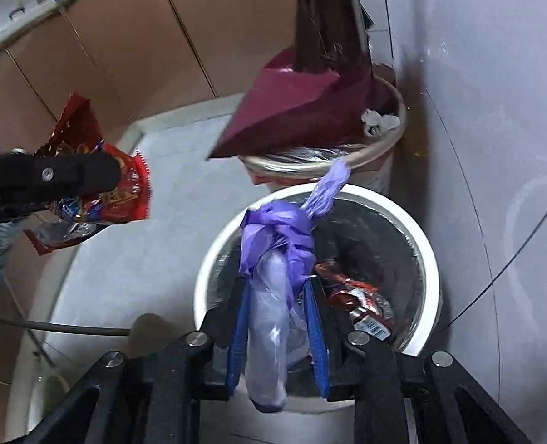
please estimate depth for the white round bin at [427, 258]
Use inches. Roughly is fine.
=> around 9 in
Of the knotted purple plastic bag at [276, 243] and the point at [209, 14], is the latter farther from the camera?
=> yep
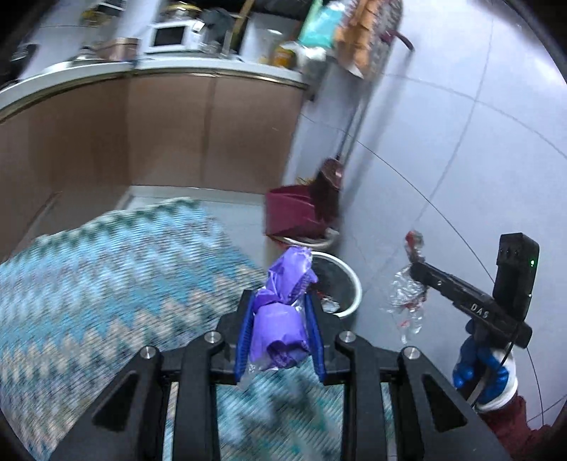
please estimate depth for the brown-fronted kitchen bench at [177, 128]
Use inches. Roughly is fine.
=> around 35 in
Of the teal zigzag rug at [117, 273] and the crumpled purple wrapper at [284, 309], is the latter farther from the camera?
=> nope
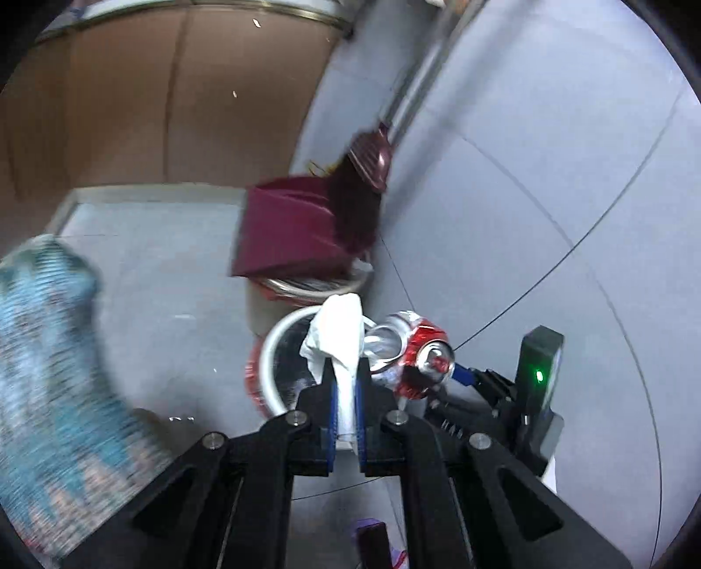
please estimate depth for the point at [327, 163]
Use inches. Roughly is fine.
=> around 27 in
Of the point at [319, 228] and the point at [244, 345], is the latter farther from the camera?
=> yep
